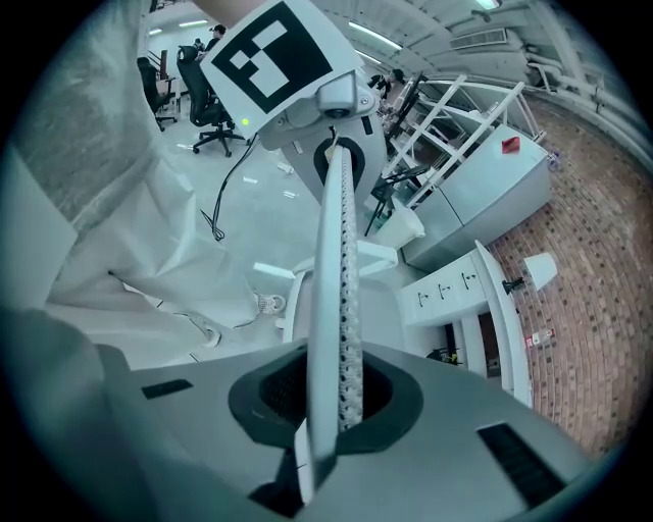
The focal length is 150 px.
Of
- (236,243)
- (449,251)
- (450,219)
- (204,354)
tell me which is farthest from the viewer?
(449,251)

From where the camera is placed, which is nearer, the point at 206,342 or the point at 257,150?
the point at 206,342

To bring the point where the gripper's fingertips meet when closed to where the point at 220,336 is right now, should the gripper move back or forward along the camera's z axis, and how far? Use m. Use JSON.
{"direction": "forward", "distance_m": 0.534}

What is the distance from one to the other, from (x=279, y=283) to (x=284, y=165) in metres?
1.28

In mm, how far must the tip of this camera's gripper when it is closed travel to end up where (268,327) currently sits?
782

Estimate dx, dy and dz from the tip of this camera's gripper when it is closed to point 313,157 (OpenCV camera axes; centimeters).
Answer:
(-0.7, -15.0, 1.9)

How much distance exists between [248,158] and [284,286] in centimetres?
144.8

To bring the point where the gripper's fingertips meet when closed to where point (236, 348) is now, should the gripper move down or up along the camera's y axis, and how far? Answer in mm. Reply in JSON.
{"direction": "down", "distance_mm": 377}

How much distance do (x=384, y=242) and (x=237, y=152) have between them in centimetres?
184.0

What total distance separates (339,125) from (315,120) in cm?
2.0

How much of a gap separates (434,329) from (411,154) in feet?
7.66

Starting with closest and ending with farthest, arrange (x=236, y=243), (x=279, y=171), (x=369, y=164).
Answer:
(x=369, y=164) → (x=236, y=243) → (x=279, y=171)

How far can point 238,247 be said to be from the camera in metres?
0.89

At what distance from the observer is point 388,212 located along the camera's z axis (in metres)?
1.63

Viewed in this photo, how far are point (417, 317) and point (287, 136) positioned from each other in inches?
51.77

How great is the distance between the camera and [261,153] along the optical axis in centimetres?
145.6

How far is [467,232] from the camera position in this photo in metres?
1.00

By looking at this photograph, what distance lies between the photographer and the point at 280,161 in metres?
1.49

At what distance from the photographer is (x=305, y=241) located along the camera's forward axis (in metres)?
1.12

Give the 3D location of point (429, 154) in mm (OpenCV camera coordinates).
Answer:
(1556, -1691, 1855)

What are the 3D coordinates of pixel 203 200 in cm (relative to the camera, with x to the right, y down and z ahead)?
(-95.8, -47.7, 93.5)

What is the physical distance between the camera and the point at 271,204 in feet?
3.82

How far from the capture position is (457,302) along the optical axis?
0.80 meters

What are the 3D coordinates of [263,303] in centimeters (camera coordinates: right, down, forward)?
(-34.7, 21.6, 76.6)

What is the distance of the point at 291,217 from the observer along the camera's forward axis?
117.3 cm

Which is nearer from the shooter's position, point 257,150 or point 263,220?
point 263,220

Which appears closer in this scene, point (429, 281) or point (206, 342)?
point (206, 342)
